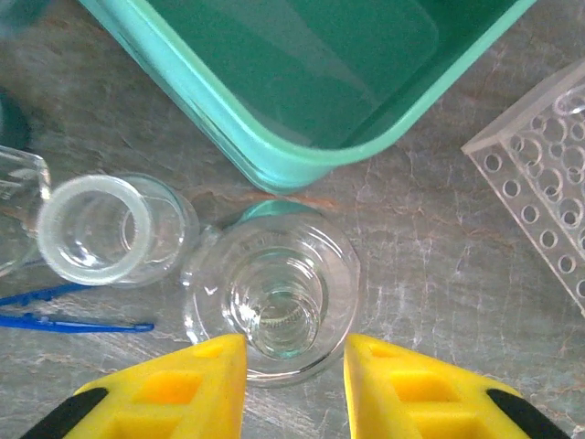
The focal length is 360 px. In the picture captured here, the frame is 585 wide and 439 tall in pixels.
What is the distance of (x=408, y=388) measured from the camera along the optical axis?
2.82 inches

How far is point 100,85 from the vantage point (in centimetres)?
18.7

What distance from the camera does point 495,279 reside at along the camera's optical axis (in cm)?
21.2

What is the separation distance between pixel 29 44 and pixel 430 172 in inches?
8.95

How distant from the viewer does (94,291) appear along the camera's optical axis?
0.604ft

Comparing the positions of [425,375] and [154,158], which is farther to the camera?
[154,158]

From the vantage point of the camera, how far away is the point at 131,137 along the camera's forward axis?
0.19m

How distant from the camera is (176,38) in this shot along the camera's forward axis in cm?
7.1

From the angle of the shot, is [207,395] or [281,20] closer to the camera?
[207,395]

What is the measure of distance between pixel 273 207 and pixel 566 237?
0.581ft

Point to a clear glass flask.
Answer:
(280, 298)

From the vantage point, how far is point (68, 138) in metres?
0.18

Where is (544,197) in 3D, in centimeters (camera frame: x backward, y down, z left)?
(-21.1, -1.2, -14.8)

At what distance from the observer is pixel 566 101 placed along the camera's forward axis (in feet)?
0.69

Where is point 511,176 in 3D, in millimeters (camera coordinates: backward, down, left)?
(-210, -23, -127)

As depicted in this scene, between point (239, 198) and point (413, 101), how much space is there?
0.13 m

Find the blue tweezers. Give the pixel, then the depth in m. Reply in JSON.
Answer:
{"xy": [71, 326], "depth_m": 0.181}

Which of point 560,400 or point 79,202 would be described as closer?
point 79,202
